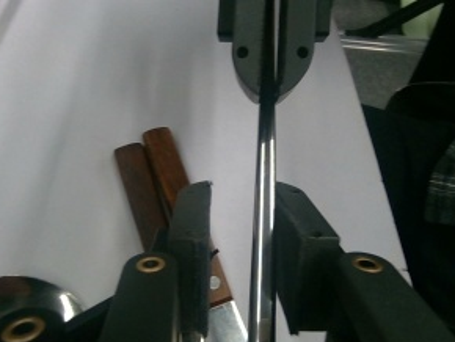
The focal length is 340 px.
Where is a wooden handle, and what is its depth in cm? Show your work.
Location: (134, 167)
Endpoints: (129, 200), (158, 191)
Size in pixels = √((158 - 129)² + (200 - 191)²) = 30 px
Actual size ≈ 1.4 cm
Distance from the camera = focal length × actual size / size in pixels = 340 × 1.4 / 30 = 15.9 cm
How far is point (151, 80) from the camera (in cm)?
21.7
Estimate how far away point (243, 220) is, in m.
0.176
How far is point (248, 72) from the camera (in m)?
0.079
